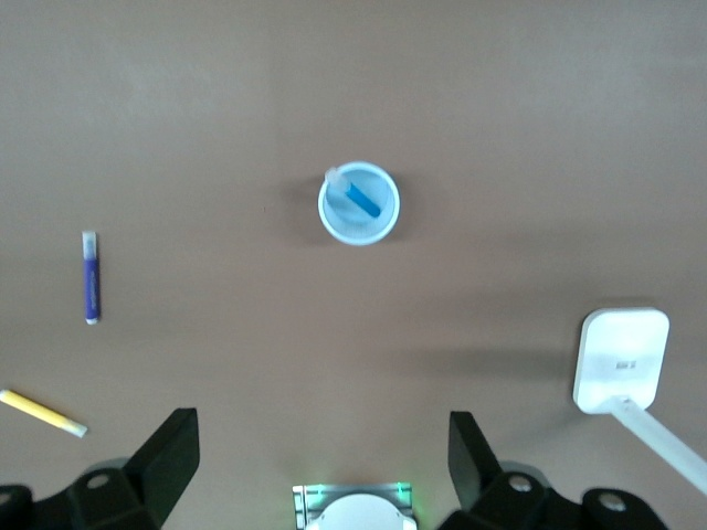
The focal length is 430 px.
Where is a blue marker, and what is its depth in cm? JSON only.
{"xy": [90, 236], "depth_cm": 57.5}
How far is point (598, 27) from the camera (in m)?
0.51
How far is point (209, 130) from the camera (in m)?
0.54
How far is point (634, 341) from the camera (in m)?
0.60
